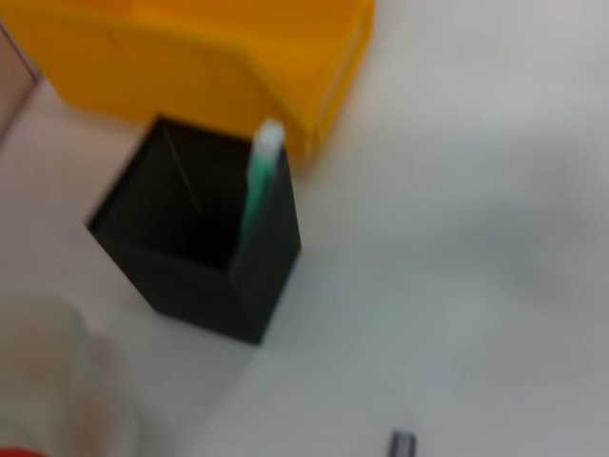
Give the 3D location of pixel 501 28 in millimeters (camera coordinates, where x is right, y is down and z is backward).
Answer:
(152, -152, -437)

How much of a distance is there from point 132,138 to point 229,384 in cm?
19.2

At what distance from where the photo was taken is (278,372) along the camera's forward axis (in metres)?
0.33

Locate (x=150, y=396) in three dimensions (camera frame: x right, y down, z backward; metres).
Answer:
(-0.082, 0.093, -0.326)

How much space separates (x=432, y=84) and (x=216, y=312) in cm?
23.1

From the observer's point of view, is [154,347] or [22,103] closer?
[154,347]

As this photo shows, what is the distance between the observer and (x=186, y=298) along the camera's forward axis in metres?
0.30

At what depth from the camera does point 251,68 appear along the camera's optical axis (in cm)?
31.5

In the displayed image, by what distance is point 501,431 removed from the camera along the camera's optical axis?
0.990ft

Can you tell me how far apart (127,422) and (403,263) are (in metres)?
0.18

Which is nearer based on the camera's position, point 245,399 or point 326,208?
point 245,399

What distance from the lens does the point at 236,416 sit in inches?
12.46

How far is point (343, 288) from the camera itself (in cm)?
34.7

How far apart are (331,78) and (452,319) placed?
16.0cm

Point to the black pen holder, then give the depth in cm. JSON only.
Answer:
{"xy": [205, 244], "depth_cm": 36.4}

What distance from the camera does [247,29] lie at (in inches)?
17.70

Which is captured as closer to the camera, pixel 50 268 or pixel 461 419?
pixel 461 419

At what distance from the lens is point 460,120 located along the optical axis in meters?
0.40
